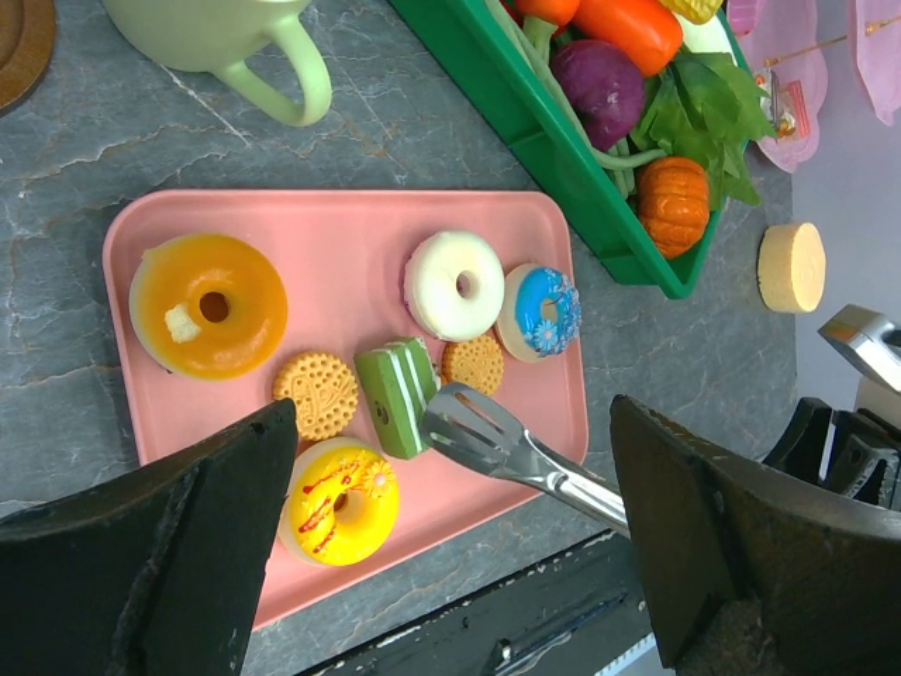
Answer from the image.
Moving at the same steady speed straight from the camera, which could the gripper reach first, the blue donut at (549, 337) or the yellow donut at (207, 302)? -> the yellow donut
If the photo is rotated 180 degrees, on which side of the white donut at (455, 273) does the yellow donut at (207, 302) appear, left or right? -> right
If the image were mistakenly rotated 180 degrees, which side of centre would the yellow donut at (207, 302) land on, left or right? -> right
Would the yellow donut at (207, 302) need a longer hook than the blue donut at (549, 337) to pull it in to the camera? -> no
